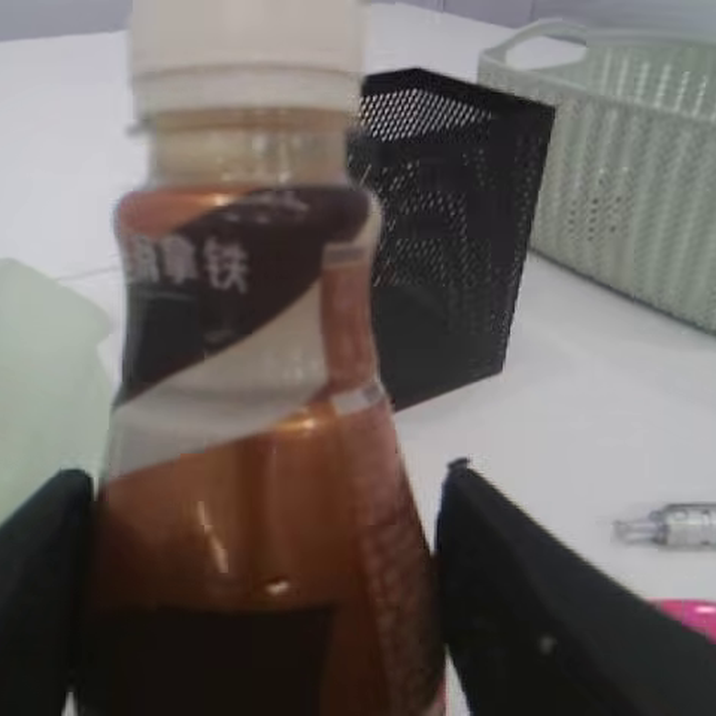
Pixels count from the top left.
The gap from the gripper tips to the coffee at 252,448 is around 3.8 centimeters.
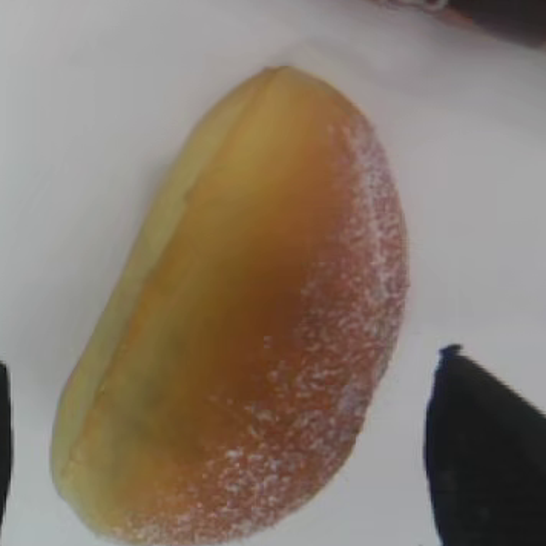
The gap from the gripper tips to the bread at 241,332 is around 2.3 centimeters.
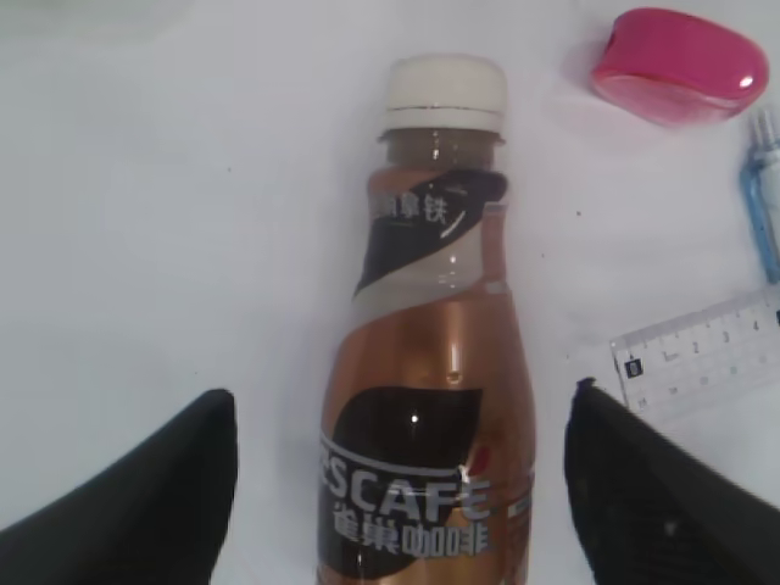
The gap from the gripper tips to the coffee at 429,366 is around 2.2 centimeters.
